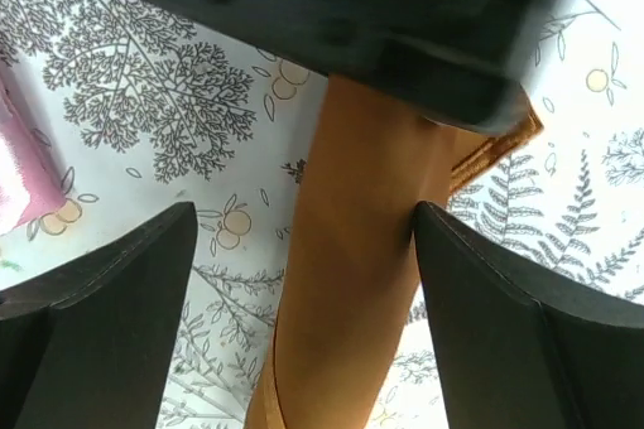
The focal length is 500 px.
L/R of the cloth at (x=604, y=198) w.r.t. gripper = right
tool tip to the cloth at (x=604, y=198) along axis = 1.1 in
